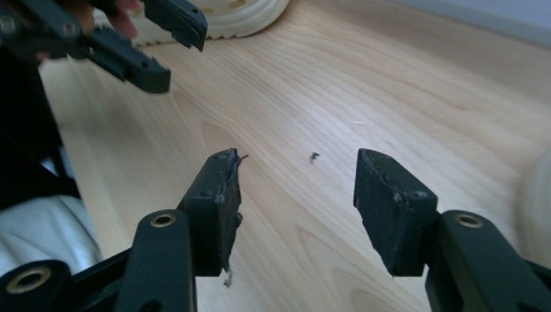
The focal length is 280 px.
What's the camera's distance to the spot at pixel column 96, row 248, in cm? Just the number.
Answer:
22.7
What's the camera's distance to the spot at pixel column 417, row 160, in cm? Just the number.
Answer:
17.3
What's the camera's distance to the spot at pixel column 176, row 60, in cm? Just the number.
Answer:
30.4
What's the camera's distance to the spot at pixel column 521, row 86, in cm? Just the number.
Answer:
17.3
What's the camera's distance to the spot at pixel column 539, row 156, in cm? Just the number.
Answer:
15.3
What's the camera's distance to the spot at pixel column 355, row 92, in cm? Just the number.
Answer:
21.0
